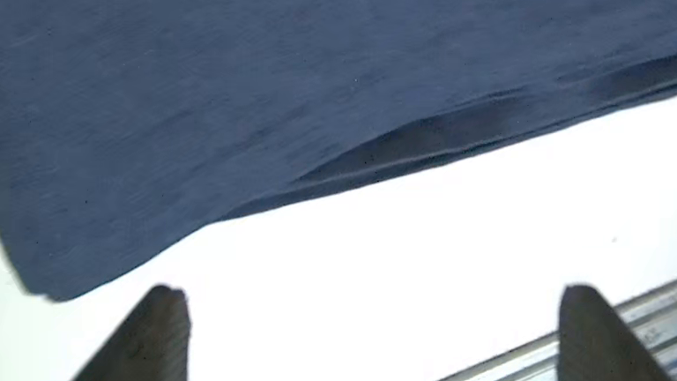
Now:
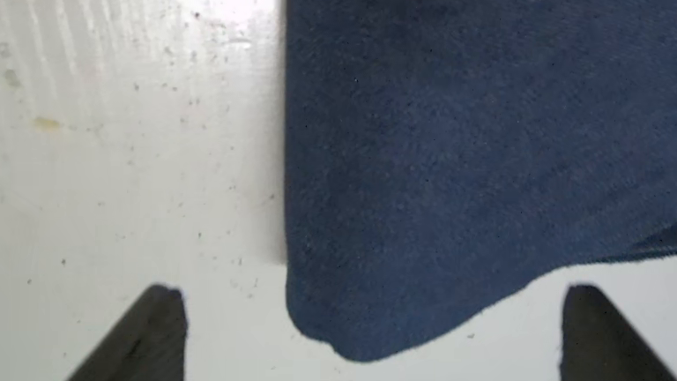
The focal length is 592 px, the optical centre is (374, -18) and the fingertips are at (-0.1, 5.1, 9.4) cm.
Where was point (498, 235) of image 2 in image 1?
[139, 176]
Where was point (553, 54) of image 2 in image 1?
[101, 21]
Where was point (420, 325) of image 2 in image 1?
[106, 265]
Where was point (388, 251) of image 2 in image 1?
[26, 196]
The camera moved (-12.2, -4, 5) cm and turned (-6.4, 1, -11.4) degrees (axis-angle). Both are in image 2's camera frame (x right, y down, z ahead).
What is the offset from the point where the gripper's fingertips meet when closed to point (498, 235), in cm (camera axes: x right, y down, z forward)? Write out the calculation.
Match in image 1: (139, 176)
Lens distortion: small
Corrected for the turn = (139, 176) rotated by (6.4, -1, 11.4) degrees = (106, 57)
Shift in x = 106 - 498 = -392 px
Pixels from centre = 106 - 374 = -268 px
Depth = (focal length × move right - pixels from centre × move ahead) / shift = (592 × (-12.2) - (-268) × 5) / (-392) = (-7222.4 - (-1340)) / (-392) = -5882.4 / (-392) = 15.0 cm
Right of the camera ≈ 3.1 cm
Down from the camera ≈ 6.0 cm
Offset = (right, down, depth) - fingertips = (3.1, 6.0, 15.0) - (-0.1, 5.1, 9.4) = (3.2, 0.9, 5.6) cm
Would the fingertips close on that exact spot? no
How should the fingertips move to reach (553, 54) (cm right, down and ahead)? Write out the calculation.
Match in image 1: (101, 21)
Lens distortion: small
Corrected for the turn = (101, 21) rotated by (6.4, -1, 11.4) degrees = (92, -101)
Shift in x = 92 - 553 = -461 px
Pixels from centre = 92 - 374 = -282 px
Depth = (focal length × move right - pixels from centre × move ahead) / shift = (592 × (-12.2) - (-282) × 5) / (-461) = (-7222.4 - (-1410)) / (-461) = -5812.4 / (-461) = 12.6 cm
Right of the camera = (x - centre x) × depth / focal length = (553 - 374) × 12.6 / 592 = 3.8 cm
Down from the camera = (y - centre y) × depth / focal length = (54 - (-18)) × 12.6 / 592 = 1.5 cm
Offset = (right, down, depth) - fingertips = (3.8, 1.5, 12.6) - (-0.1, 5.1, 9.4) = (3.9, -3.6, 3.2) cm
Would the fingertips close on that exact spot? no
